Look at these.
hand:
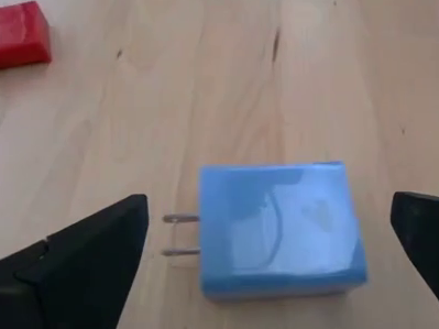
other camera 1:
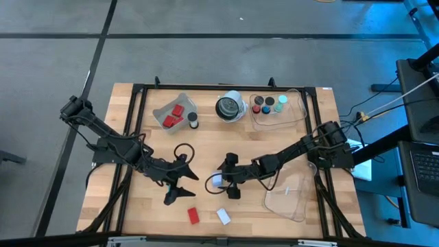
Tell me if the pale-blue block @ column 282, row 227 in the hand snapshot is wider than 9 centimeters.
no
